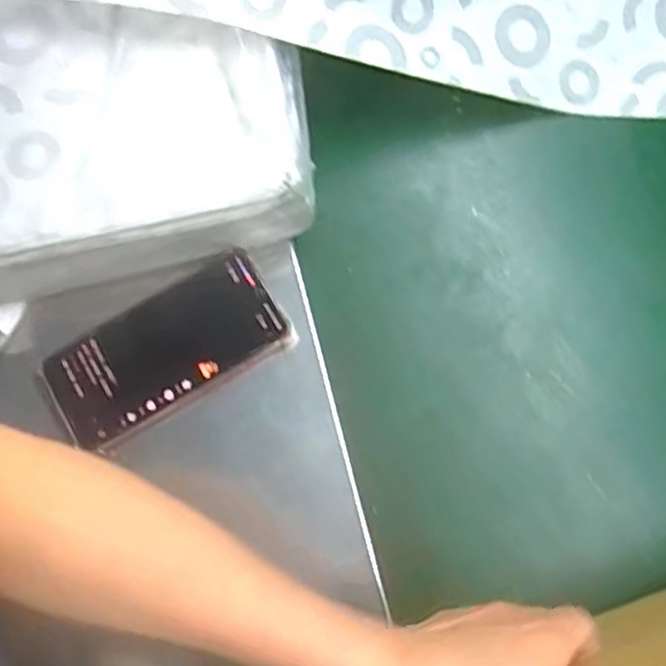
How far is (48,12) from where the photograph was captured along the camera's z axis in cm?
44.4

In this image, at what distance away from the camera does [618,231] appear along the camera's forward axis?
1.687 feet

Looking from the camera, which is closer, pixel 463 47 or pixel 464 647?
pixel 464 647

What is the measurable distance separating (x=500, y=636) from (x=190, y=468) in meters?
0.24

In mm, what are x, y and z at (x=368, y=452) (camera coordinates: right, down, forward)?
(26, 85, 476)

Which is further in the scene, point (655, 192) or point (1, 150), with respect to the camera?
point (655, 192)

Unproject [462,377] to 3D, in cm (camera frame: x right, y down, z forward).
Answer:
(9.5, 3.2, 48.7)

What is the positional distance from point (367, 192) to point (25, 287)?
25.8cm

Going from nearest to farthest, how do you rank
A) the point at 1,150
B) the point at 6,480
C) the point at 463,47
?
1. the point at 6,480
2. the point at 1,150
3. the point at 463,47

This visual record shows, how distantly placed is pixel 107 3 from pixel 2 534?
34.3 centimetres

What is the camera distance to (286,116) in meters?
0.43

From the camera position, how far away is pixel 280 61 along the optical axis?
450mm

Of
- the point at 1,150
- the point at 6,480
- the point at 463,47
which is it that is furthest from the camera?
the point at 463,47

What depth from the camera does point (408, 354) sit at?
0.49 m

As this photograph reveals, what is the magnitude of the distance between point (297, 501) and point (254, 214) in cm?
19.0

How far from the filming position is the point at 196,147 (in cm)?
43.1

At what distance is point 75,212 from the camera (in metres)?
0.42

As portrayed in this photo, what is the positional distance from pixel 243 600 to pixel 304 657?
3.3cm

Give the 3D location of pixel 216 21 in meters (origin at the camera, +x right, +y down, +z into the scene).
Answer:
(-0.078, -0.207, 0.442)

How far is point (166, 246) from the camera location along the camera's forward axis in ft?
1.48

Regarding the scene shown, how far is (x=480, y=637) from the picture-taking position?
0.29 metres

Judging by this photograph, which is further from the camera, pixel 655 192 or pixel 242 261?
pixel 655 192

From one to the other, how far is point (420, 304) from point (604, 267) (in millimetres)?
145
